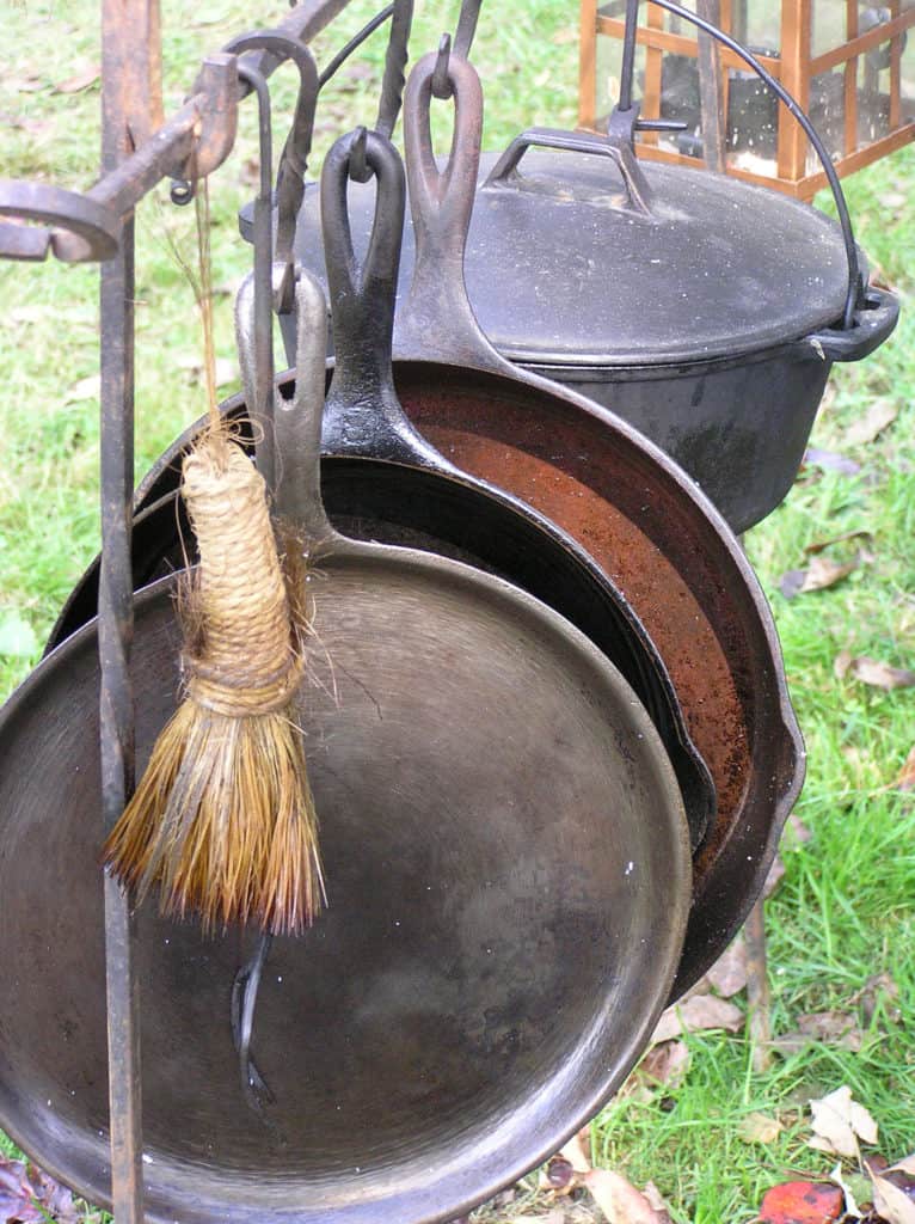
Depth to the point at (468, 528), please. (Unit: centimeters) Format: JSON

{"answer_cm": 96.2}

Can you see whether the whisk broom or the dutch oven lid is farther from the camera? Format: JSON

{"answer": "dutch oven lid"}

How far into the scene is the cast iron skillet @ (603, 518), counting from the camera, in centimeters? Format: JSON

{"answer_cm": 103.9}

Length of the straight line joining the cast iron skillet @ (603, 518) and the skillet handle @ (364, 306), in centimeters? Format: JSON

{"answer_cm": 20.4}

